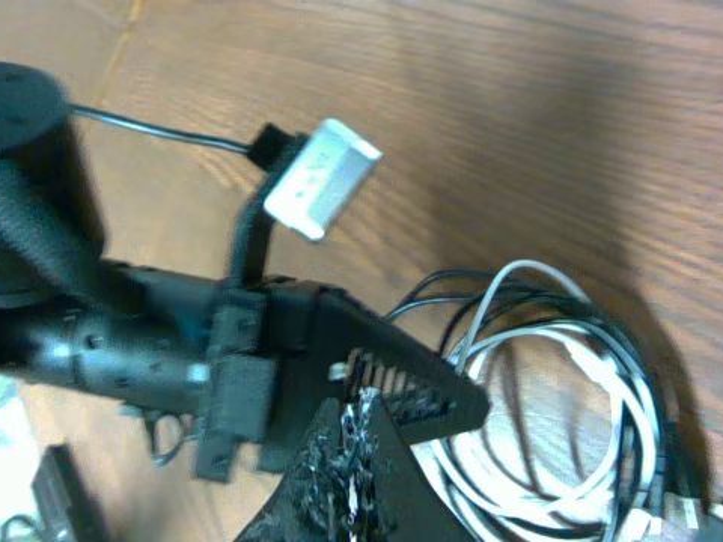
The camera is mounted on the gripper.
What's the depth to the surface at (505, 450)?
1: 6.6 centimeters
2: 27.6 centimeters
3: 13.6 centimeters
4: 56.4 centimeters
2
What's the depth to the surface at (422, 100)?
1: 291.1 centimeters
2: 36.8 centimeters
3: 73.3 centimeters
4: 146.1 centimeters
2
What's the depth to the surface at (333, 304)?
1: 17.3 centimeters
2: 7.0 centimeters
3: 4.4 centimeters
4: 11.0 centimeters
1
